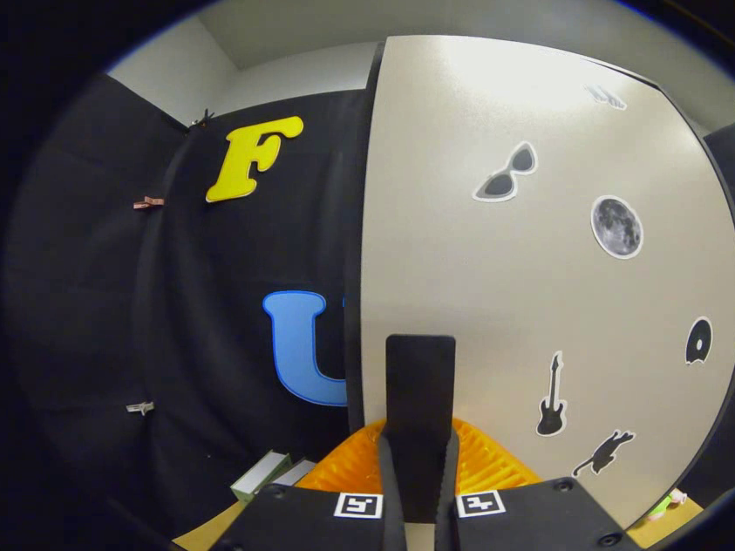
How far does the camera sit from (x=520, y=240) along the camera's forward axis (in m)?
0.14

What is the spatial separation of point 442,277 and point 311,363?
53.4cm

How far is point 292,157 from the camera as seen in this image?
0.76 m

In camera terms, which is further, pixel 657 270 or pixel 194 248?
pixel 194 248

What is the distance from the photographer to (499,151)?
148 mm

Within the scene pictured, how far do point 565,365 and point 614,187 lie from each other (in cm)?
13.9

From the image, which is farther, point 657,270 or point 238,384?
point 238,384

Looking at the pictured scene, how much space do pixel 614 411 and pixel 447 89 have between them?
0.28 m

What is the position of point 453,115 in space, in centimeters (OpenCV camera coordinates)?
(5.2, -12.7, 15.9)

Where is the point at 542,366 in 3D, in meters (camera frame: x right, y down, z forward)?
(0.092, 0.055, 0.124)

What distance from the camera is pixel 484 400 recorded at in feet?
0.42

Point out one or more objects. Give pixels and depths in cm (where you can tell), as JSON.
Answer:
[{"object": "guitar", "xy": [550, 405], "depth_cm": 12.0}, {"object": "wooden table", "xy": [212, 535]}, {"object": "moon", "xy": [616, 227], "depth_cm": 12.5}, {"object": "small box", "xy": [262, 474]}, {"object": "cat", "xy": [604, 453], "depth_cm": 10.3}, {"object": "cabinet door", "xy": [534, 268], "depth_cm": 13.3}]

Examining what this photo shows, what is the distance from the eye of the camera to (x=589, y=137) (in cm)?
13.5

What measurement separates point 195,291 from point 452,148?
2.698 feet

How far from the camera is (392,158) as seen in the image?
0.16 m

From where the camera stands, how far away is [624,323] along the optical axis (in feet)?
0.38

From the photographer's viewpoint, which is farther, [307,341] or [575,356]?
[307,341]

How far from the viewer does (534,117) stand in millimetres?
146
